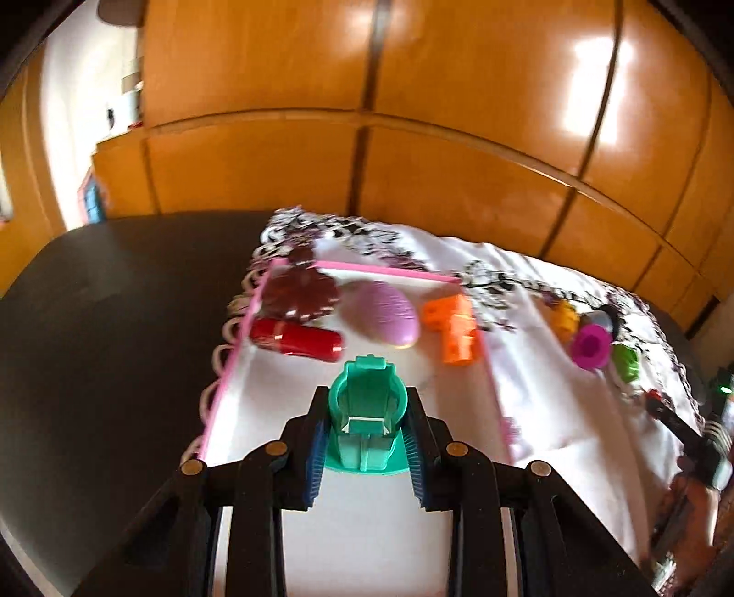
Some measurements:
What is the depth value of the red cylinder at (298, 340)?
A: 205 millimetres
B: 396 millimetres
C: 765 millimetres
D: 106 millimetres
A: 205 millimetres

Compare the depth of point (481, 319) and the pink-rimmed tray at (231, 363); which is closer to the camera?
A: the pink-rimmed tray at (231, 363)
B: point (481, 319)
A: the pink-rimmed tray at (231, 363)

Check whether the distance from the camera to point (508, 447) exceeds 71 millimetres.
A: Yes
B: No
A: Yes

Need depth of the orange block at (452, 333) from the camera.
A: 224 millimetres
B: 322 millimetres
C: 156 millimetres
A: 224 millimetres

Work out how far point (315, 169) is from the camera's viewpoint.
A: 380 millimetres
B: 586 millimetres
C: 905 millimetres
A: 380 millimetres

What's the distance to point (475, 446) from the camera position?
A: 365 millimetres
B: 735 millimetres
C: 181 millimetres
C: 181 millimetres

Where along the depth axis is point (421, 317), counting from the camera?
A: 126 millimetres
B: 261 millimetres
C: 540 millimetres
D: 61 millimetres
B: 261 millimetres

